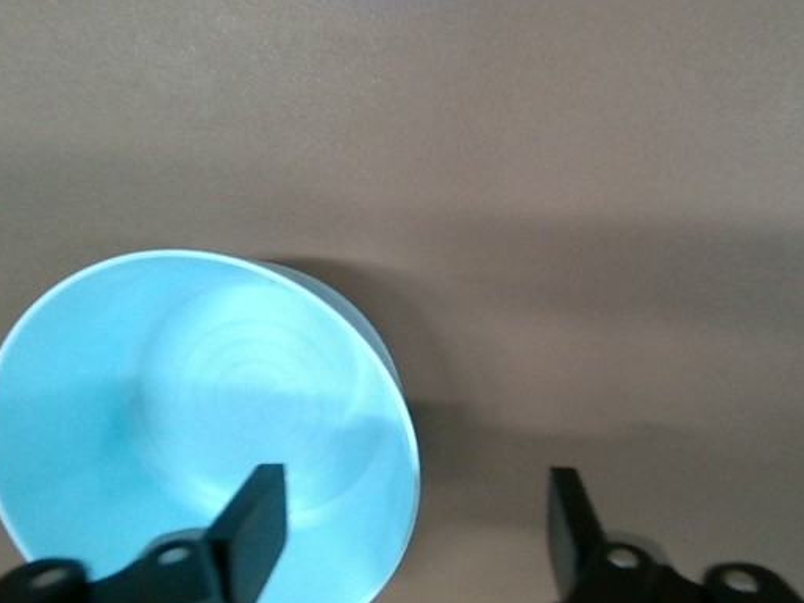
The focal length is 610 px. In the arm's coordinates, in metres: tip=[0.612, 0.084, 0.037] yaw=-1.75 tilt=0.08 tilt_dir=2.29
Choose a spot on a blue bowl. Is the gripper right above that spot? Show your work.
Blue bowl: pixel (170, 371)
Where the gripper would land: (421, 492)
Offset right in the picture ≈ -0.085 m
Offset up in the picture ≈ 0.023 m
Picture right, in the arm's axes = (cos(yaw), sin(yaw)) = (cos(-1.75), sin(-1.75)) = (-0.178, -0.984)
Picture up, in the arm's axes = (-sin(yaw), cos(yaw)) = (0.984, -0.178)
Move = offset right * picture right + offset up * picture up = -0.085 * (-0.178, -0.984) + 0.023 * (0.984, -0.178) = (0.038, 0.080) m
New position = tip + move = (0.612, 0.084) + (0.038, 0.080) = (0.650, 0.164) m
Distance to move = sqrt(0.038^2 + 0.080^2) = 0.089 m
Lined up (within 0.02 m)? 0.089 >= 0.02, so no
